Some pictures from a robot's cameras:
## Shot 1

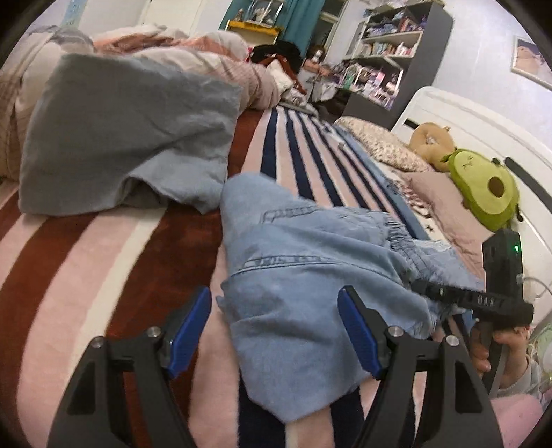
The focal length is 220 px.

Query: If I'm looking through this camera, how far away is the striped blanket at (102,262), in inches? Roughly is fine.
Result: 6 inches, roughly.
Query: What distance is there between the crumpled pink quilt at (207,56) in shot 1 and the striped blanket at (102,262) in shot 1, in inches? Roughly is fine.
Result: roughly 23 inches
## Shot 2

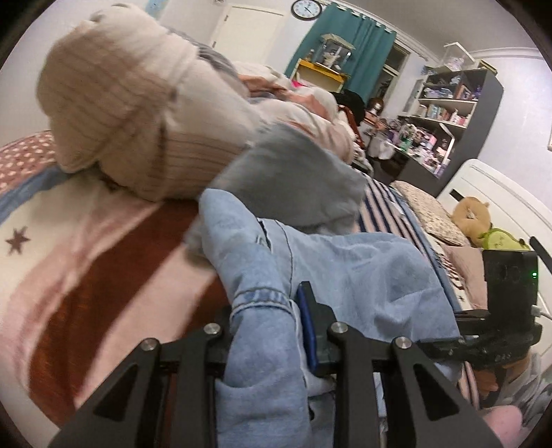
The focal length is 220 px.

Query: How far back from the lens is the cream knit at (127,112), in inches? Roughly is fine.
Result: About 7 inches from the camera.
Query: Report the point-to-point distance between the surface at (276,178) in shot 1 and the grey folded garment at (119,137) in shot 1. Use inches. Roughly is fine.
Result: They're about 11 inches apart.
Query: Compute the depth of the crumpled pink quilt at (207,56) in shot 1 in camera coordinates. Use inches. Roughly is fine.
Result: Looks like 17 inches.
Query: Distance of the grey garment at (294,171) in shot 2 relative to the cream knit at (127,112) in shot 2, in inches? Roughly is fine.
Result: Looks like 8 inches.
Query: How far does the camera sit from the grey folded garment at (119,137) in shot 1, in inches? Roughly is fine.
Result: Somewhere near 7 inches.
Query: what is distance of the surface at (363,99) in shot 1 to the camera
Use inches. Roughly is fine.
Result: Depth: 47 inches.
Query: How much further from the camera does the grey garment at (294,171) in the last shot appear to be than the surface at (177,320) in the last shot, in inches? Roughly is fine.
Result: 2 inches farther.
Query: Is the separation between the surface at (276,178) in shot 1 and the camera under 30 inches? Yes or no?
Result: yes
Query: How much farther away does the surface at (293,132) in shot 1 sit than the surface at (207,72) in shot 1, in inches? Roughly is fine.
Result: The surface at (293,132) in shot 1 sits 11 inches further back.
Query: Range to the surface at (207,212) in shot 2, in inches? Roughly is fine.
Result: Estimated at 5 inches.
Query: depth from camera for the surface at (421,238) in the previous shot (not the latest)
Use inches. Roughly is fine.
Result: Close to 17 inches.
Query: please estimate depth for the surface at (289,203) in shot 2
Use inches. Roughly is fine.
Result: Depth: 10 inches.
